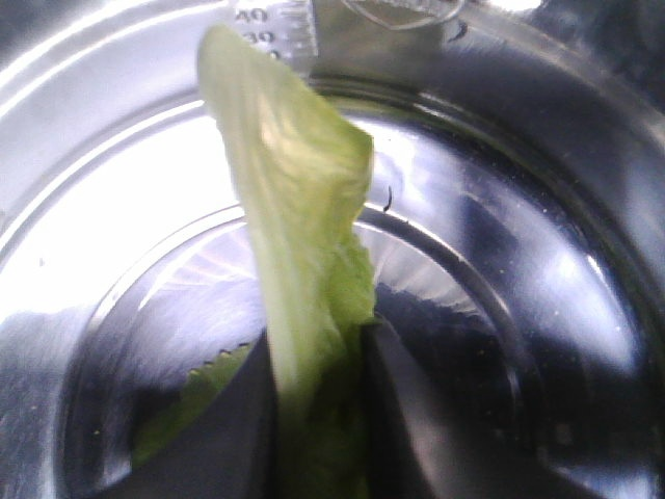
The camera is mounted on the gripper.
| deeper object, pixel column 281, row 363 vs pixel column 157, row 128 | pixel column 157, row 128 |
| deeper object, pixel column 544, row 135 vs pixel column 181, row 458 | pixel column 544, row 135 |
| pixel column 578, row 358 depth value | 12.3 cm |
| depth at pixel column 87, row 341 | 13.9 cm |
| pixel column 285, row 58 camera distance | 12.5 cm |
